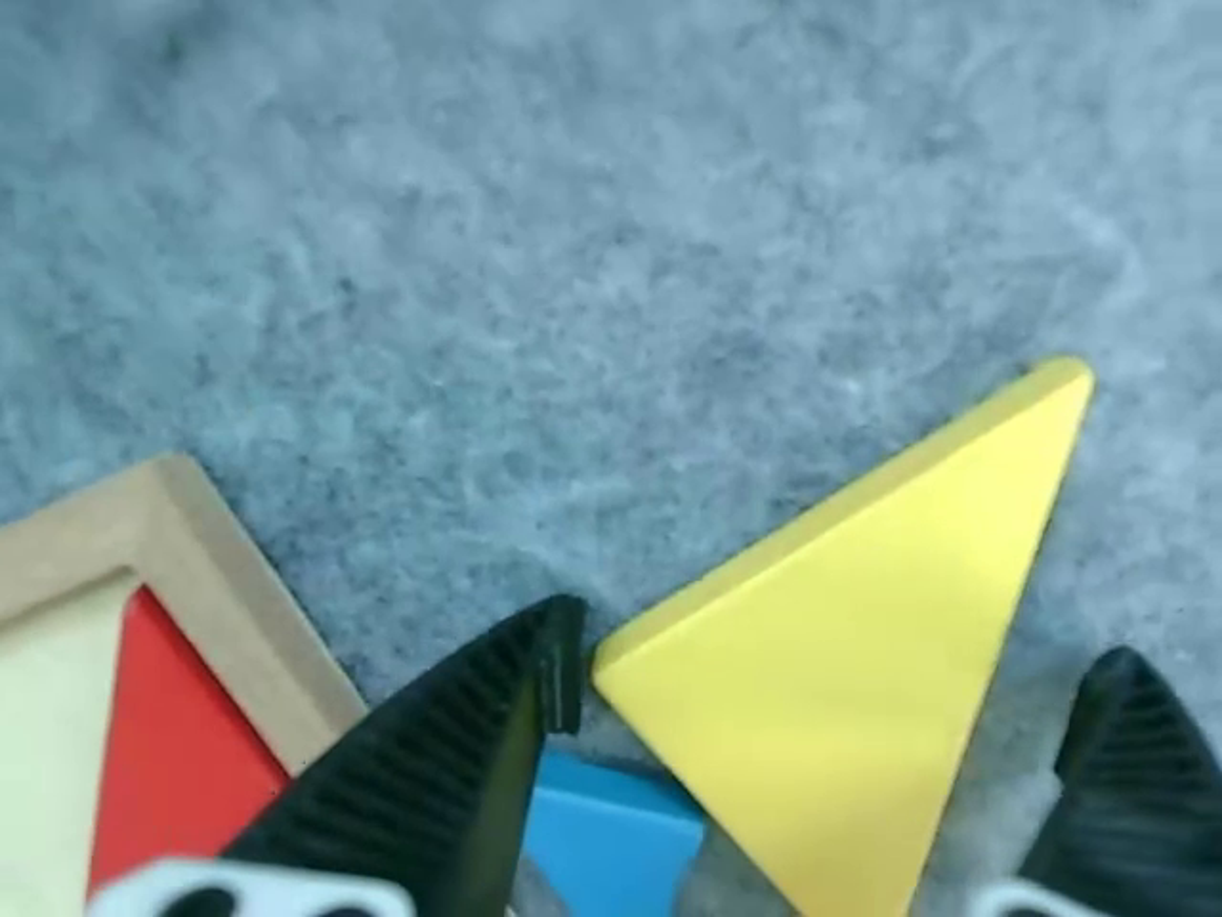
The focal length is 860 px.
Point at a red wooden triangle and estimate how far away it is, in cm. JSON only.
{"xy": [188, 772], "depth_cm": 11.5}
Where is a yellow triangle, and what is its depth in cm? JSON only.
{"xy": [808, 682], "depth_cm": 10.9}
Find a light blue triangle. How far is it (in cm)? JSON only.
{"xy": [613, 835], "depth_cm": 11.7}
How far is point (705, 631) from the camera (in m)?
0.107
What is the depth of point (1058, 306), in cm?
9.8
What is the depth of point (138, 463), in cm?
11.0
